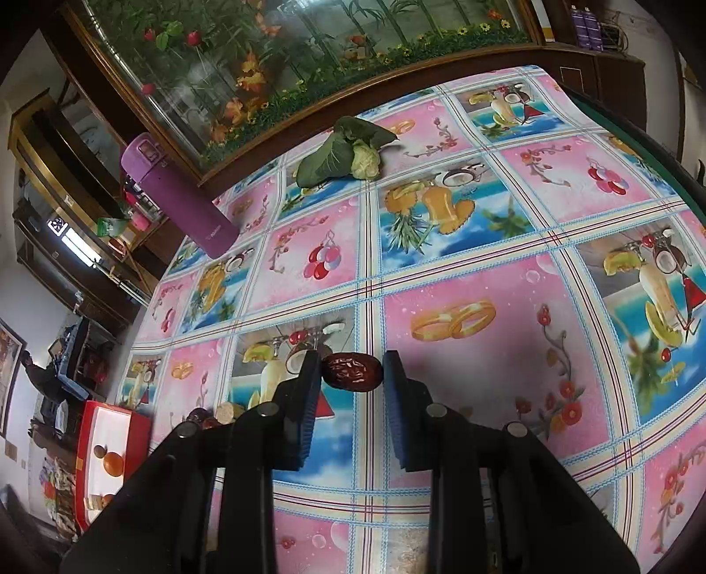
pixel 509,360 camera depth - 12.7 centimetres
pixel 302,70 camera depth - 86.9 centimetres
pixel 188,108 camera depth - 94.1 centimetres
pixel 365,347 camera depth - 17.5 centimetres
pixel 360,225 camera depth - 25.6 centimetres
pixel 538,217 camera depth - 16.6 centimetres
